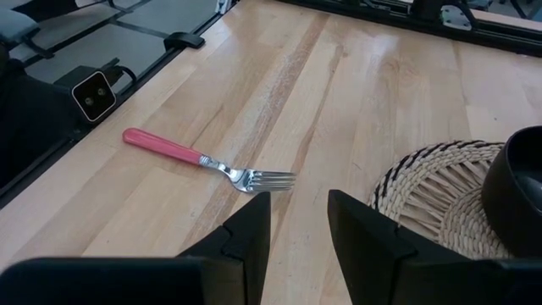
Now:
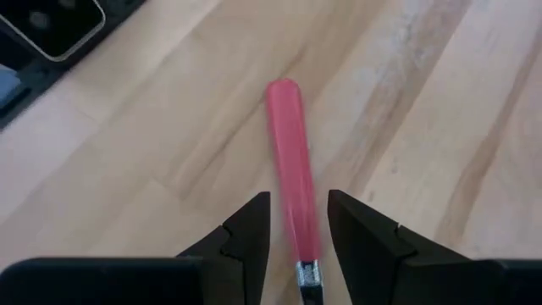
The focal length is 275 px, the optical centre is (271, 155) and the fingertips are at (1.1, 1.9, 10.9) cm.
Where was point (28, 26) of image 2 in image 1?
[84, 104]
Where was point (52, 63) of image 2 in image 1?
[89, 123]
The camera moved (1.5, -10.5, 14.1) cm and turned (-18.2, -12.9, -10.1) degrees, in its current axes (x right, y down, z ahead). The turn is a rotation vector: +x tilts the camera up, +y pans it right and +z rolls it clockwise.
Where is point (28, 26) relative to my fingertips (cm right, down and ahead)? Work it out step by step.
Same point in image 1: (84, 104)
Lens distortion: small
Without the rotation = (84, 104) rotated by (18.2, 12.9, 10.1) degrees = (165, -12)
Disparity in x = 165 - 28 = 137 px
Pixels from centre = 165 - 271 = -106 px
Depth = (focal length * move right - pixels from centre * move ahead) / disparity = (275 * 1.5 - (-106) * 14.1) / 137 = (412.5 - (-1494.6)) / 137 = 1907.1 / 137 = 13.9 cm
Right of the camera = (x - centre x) * depth / focal length = (28 - 271) * 13.9 / 275 = -12.3 cm
Down from the camera = (y - centre y) * depth / focal length = (26 - 155) * 13.9 / 275 = -6.5 cm
Offset = (right, down, depth) - fingertips = (-12.3, -6.5, 13.9) - (1.1, 1.9, 10.9) = (-13.4, -8.4, 3.0) cm
Between the fingers? no
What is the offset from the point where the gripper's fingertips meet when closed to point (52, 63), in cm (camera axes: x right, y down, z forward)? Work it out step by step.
Same point in image 1: (89, 123)
Lens distortion: small
Without the rotation = (89, 123) rotated by (18.2, 12.9, 10.1) degrees = (170, 10)
Disparity in x = 170 - 52 = 118 px
Pixels from centre = 170 - 271 = -101 px
Depth = (focal length * move right - pixels from centre * move ahead) / disparity = (275 * 1.5 - (-101) * 14.1) / 118 = (412.5 - (-1424.1)) / 118 = 1836.6 / 118 = 15.6 cm
Right of the camera ≈ -12.6 cm
Down from the camera ≈ -5.2 cm
Offset = (right, down, depth) - fingertips = (-12.6, -5.2, 15.6) - (1.1, 1.9, 10.9) = (-13.7, -7.1, 4.7) cm
Between the fingers? no
